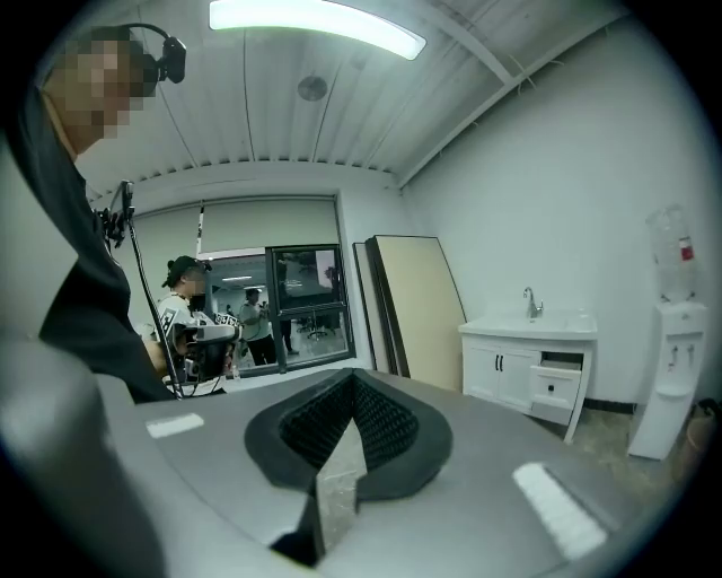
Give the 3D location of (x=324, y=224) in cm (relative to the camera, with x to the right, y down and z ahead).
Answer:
(-45.0, -83.8, 224.5)

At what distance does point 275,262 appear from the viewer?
2011mm

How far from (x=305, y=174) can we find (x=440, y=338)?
251.0 cm

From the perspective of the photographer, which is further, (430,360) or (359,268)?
(359,268)

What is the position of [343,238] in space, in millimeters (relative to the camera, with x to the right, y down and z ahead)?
(-179, -609, 2191)

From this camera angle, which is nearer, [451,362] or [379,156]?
[451,362]

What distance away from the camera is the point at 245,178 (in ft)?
5.399

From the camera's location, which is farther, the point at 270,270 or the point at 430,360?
the point at 270,270

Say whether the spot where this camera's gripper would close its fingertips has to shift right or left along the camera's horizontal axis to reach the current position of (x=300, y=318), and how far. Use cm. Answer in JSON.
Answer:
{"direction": "left", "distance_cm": 70.9}

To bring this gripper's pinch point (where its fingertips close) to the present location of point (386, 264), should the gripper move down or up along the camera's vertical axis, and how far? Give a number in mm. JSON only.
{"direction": "up", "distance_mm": 258}

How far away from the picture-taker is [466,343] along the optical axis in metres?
1.299

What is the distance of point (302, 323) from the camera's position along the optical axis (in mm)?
2087

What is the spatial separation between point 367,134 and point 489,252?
1885mm

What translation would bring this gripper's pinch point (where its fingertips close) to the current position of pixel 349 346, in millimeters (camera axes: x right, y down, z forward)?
(-103, 793, 2173)

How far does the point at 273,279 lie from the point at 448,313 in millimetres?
2075

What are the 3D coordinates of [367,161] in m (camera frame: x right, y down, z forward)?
(0.141, -1.717, 2.075)

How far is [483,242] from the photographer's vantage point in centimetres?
151.8

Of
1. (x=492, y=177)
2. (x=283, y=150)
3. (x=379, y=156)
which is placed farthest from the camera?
(x=379, y=156)

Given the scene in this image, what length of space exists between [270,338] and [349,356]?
106.0 cm

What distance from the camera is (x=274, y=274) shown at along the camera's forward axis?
1.979 meters

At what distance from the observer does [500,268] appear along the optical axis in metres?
1.379

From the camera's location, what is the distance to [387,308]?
170.4 cm

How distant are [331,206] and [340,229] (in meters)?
0.402

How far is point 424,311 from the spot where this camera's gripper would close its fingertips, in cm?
170.2

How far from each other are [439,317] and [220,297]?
2.508 meters

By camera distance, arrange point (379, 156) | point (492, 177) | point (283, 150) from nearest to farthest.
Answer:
point (492, 177), point (283, 150), point (379, 156)

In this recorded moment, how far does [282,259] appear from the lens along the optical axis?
6.710 feet
